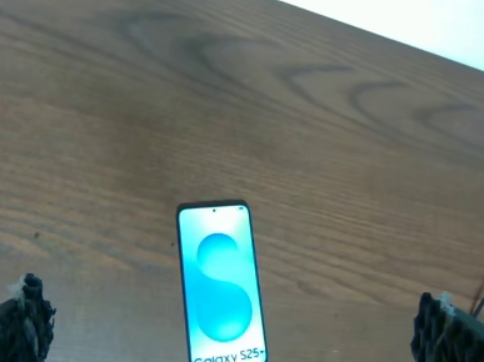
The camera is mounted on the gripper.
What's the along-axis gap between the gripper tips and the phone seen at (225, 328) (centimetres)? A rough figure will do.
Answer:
Approx. 21 cm
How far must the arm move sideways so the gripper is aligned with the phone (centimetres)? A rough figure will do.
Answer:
Left by 1 cm
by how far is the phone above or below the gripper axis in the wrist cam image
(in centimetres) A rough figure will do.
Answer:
Down by 22 cm
